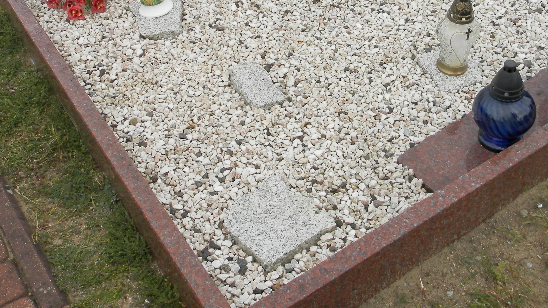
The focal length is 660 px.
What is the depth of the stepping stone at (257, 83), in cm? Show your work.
Endpoints: (237, 66), (271, 106)
Actual span: about 14.7 cm
Span in pixels = sqrt((271 - 237)^2 + (106 - 66)^2) = 52 px
Depth = focal length * actual span / span in pixels = 660 * 14.7 / 52 = 186.6 cm
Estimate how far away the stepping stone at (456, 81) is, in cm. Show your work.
Endpoints: (418, 62), (482, 77)
Actual span: about 18.3 cm
Span in pixels = sqrt((482 - 418)^2 + (77 - 62)^2) = 66 px
Depth = focal length * actual span / span in pixels = 660 * 18.3 / 66 = 183.0 cm
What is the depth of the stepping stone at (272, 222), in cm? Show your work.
Endpoints: (243, 249), (311, 198)
Actual span: about 18.8 cm
Span in pixels = sqrt((311 - 243)^2 + (249 - 198)^2) = 85 px
Depth = focal length * actual span / span in pixels = 660 * 18.8 / 85 = 146.0 cm
